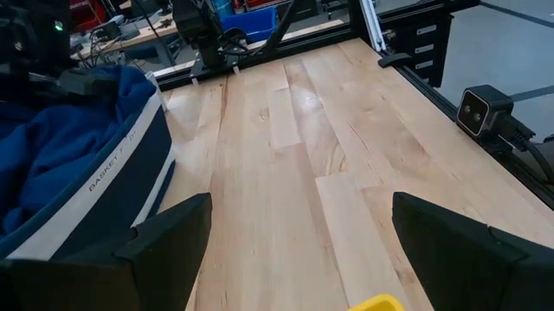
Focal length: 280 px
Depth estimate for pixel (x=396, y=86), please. I'd estimate 0.458 meters.
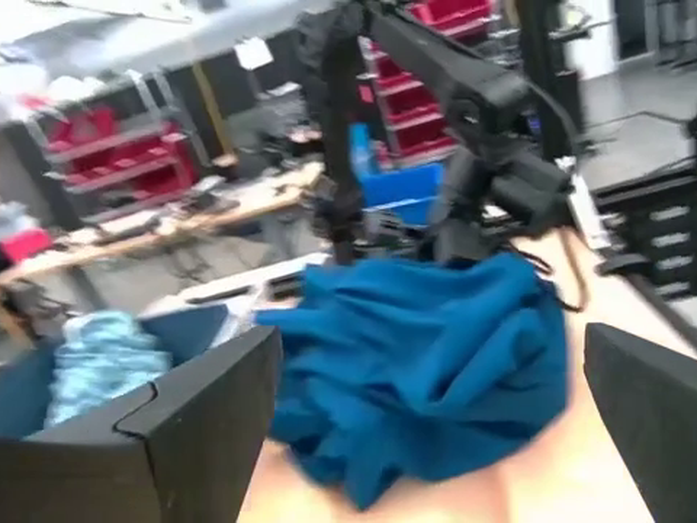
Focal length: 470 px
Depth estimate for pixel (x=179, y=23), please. I'd estimate 4.651 meters.
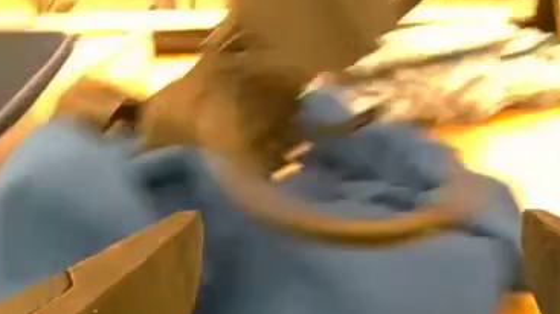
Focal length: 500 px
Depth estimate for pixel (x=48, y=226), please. I'd estimate 0.181 meters.
